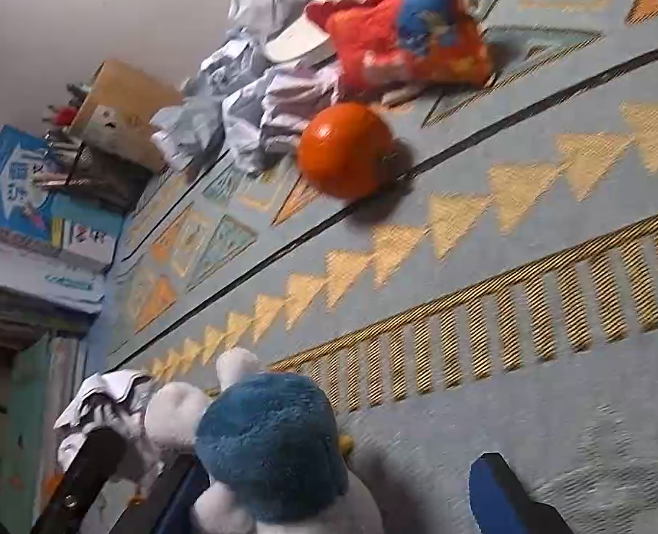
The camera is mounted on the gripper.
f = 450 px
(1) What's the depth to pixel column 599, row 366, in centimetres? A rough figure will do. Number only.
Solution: 10
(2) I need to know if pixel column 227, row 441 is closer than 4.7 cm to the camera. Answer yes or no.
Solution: No.
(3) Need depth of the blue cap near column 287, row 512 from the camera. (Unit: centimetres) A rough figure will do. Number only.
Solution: 10
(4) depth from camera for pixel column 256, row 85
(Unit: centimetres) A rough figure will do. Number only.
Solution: 22
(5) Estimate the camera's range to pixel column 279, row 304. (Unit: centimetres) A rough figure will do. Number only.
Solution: 21
